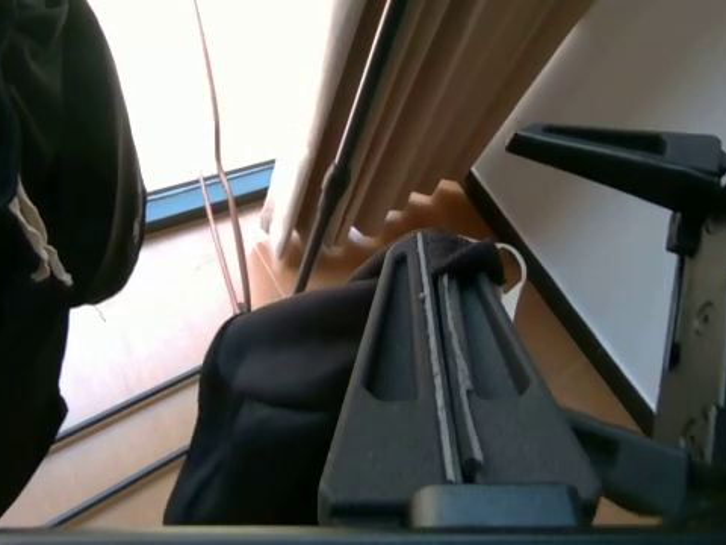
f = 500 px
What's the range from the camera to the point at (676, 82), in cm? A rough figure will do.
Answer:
118 centimeters
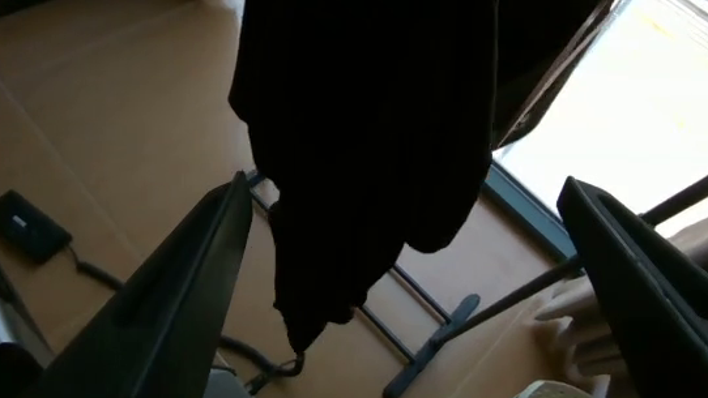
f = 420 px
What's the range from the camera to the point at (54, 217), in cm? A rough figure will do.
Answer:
119 centimeters
